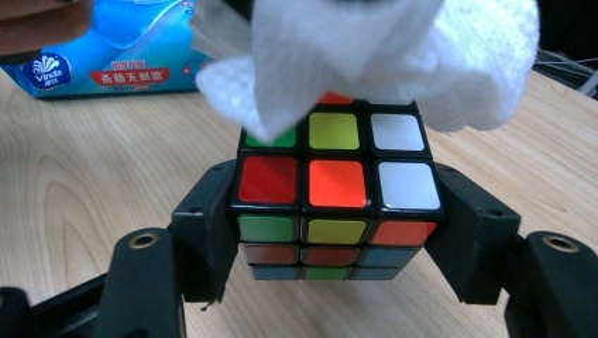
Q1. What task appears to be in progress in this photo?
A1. Wiping a puzzle cube with a tissue

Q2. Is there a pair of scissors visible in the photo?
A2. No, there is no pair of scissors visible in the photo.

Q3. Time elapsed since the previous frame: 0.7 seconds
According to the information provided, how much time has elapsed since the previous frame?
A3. 0.7 seconds

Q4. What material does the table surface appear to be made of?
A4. The table surface appears to be made of light-coloured wood or a wood-effect laminate.

Q5. If I drew a straight line from point [124, 178] to point [306, 261], how long would it be? Measure in millimetres.
A5. Approx. 172mm

